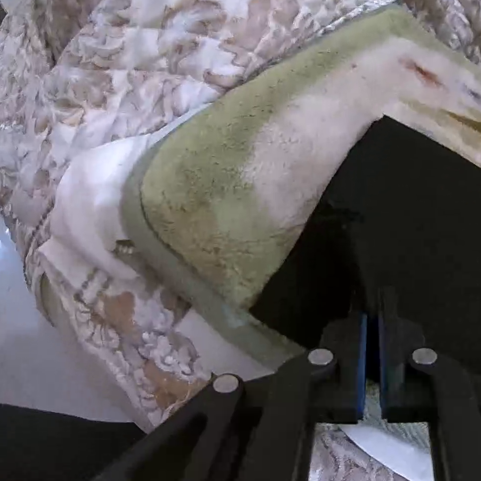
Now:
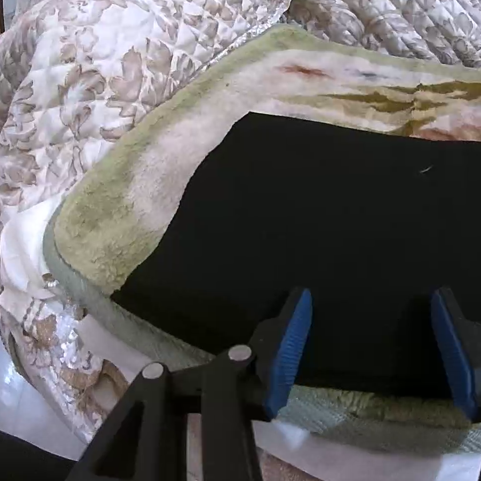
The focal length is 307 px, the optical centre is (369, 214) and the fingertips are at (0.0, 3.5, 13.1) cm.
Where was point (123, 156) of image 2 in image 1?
[238, 118]
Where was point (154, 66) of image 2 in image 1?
[280, 17]
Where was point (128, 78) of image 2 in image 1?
[251, 23]
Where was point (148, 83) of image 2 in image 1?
[269, 36]
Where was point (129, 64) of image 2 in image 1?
[256, 8]
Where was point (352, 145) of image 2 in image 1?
[474, 184]
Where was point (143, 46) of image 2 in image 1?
out of view
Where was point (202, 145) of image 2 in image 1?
[335, 137]
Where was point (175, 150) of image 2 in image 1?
[307, 134]
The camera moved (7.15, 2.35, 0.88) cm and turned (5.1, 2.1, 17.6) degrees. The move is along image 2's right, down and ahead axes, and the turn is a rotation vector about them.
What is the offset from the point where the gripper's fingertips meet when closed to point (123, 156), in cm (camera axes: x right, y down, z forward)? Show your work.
Same point in image 1: (238, 118)
Lens distortion: too large to triangulate
Estimated depth: about 15.7 cm
Right of the camera: about -16.7 cm
Down from the camera: about -3.9 cm
Offset = (right, down, depth) - fingertips = (-16.7, -3.9, 15.7) - (0.0, 3.5, 13.1) = (-16.7, -7.4, 2.6) cm
Between the fingers? no
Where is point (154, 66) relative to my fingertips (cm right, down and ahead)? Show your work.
Same point in image 1: (280, 17)
Lens distortion: too large to triangulate
Estimated depth: about 19.9 cm
Right of the camera: about -19.0 cm
Down from the camera: about -13.2 cm
Offset = (right, down, depth) - fingertips = (-19.0, -13.2, 19.9) - (0.0, 3.5, 13.1) = (-19.0, -16.7, 6.8) cm
Between the fingers? no
